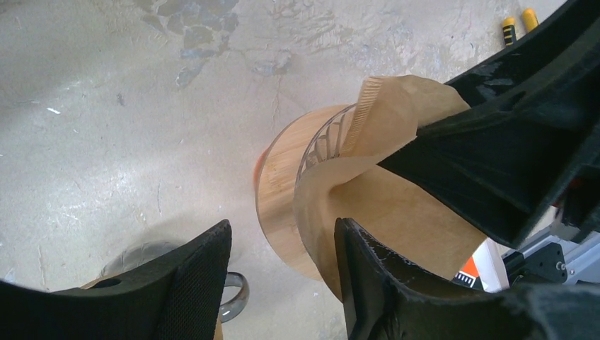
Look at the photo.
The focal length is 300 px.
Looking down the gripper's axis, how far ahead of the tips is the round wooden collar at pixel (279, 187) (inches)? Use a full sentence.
Depth-wise, along the approach, the round wooden collar at pixel (279, 187) lies in front of the fingers by 1.5 in.

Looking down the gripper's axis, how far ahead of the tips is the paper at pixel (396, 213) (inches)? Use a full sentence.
Depth-wise, along the approach, the paper at pixel (396, 213) lies in front of the fingers by 0.4 in.

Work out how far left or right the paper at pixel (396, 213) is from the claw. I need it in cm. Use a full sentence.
The arm's lateral step to align the jaws with the paper at pixel (396, 213) is 5.6 cm right.

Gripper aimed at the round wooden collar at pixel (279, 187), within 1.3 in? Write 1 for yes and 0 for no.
1

